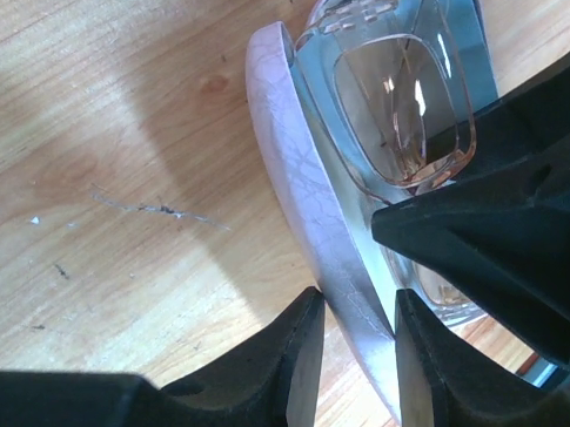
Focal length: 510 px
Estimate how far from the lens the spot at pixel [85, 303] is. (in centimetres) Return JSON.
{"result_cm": 16.5}
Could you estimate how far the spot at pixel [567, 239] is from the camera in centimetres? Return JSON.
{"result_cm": 12.1}
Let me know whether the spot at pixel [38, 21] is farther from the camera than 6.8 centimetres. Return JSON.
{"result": true}
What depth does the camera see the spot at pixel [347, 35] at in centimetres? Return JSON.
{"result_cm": 15.6}
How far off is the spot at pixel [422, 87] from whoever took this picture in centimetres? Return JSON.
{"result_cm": 16.5}
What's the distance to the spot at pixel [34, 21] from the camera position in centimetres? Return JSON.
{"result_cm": 13.7}
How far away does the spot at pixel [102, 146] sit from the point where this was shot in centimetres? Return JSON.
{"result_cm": 15.4}
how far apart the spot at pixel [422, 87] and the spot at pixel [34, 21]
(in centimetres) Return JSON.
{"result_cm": 11.1}
